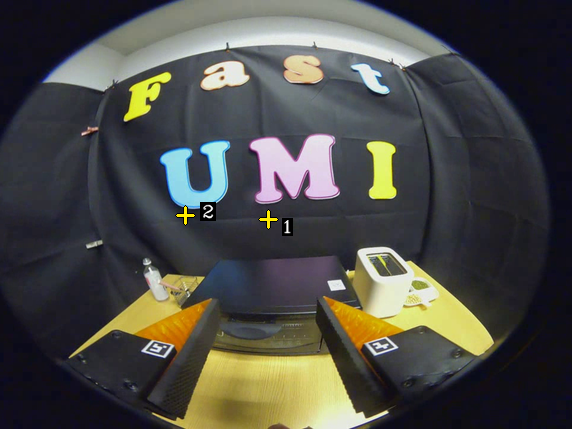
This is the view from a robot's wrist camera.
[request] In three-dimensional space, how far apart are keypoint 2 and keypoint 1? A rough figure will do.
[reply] 40 centimetres.
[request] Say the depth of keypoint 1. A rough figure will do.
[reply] 87 centimetres.
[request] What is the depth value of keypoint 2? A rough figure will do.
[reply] 85 centimetres.
